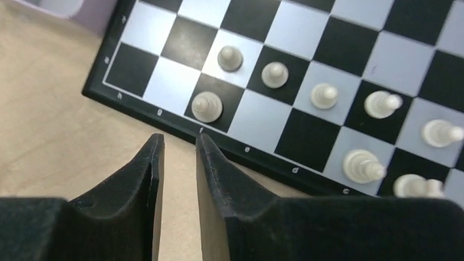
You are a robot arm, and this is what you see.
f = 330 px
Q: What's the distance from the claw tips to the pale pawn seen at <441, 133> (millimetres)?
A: approximately 152 millimetres
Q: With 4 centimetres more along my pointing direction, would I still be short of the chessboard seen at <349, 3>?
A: yes
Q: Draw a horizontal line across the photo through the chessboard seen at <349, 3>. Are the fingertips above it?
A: no
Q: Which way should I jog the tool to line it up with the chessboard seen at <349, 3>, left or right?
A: right
